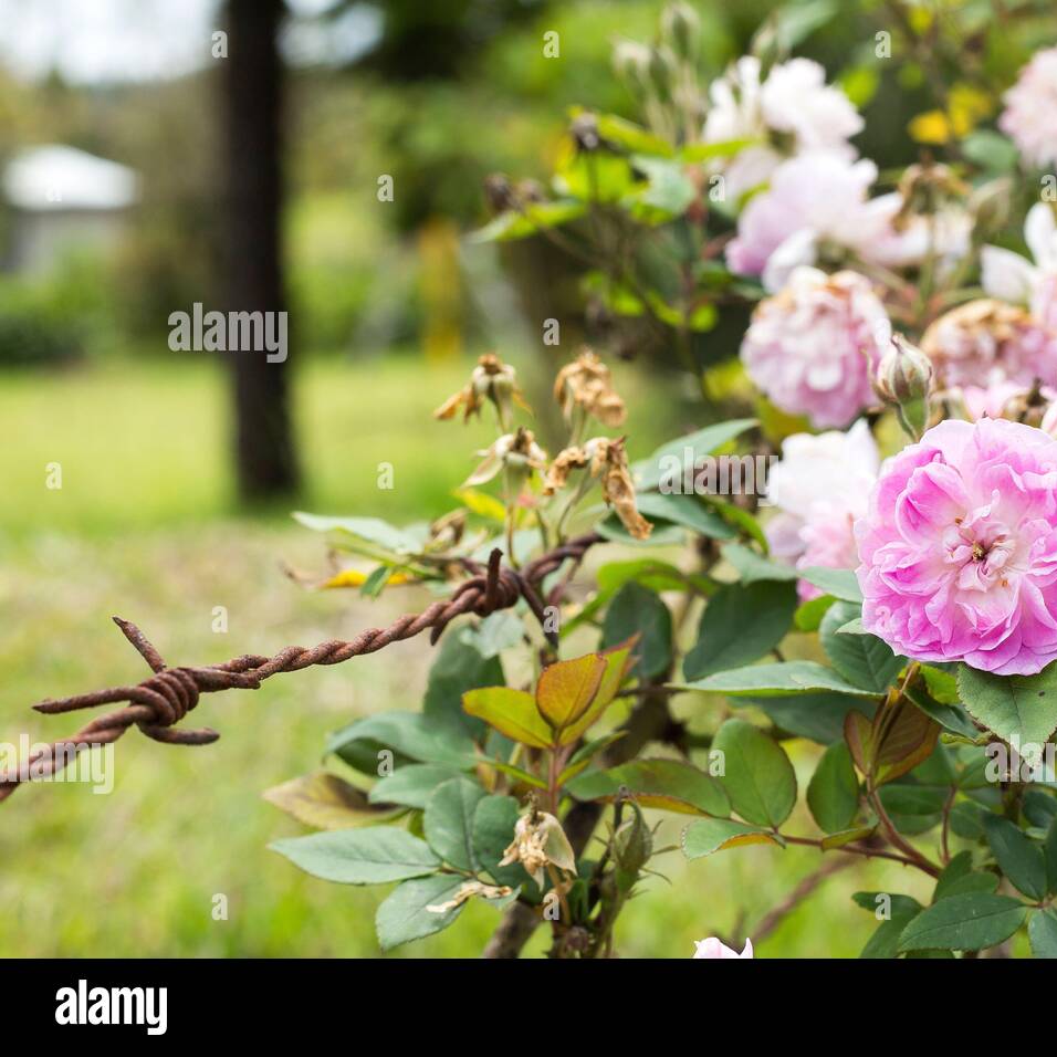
Give your best guess for how wide the withered flower @ (x=608, y=477) is. (Unit: m)
Answer:
0.023 m
Please estimate how far the pink rose @ (x=986, y=548) lies from the withered flower @ (x=608, y=477).
Options: 0.122 m | 0.062 m | 0.016 m | 0.032 m
Answer:
0.122 m
How long is the green leaf @ (x=774, y=680) from one end to the other?
Options: 0.014 m | 0.026 m | 0.007 m | 0.051 m
Answer:
0.051 m
How far is the green leaf @ (x=774, y=680) from where the picture was taken?
Options: 1.365 m | 0.490 m | 2.278 m | 0.818 m
Answer:
0.490 m
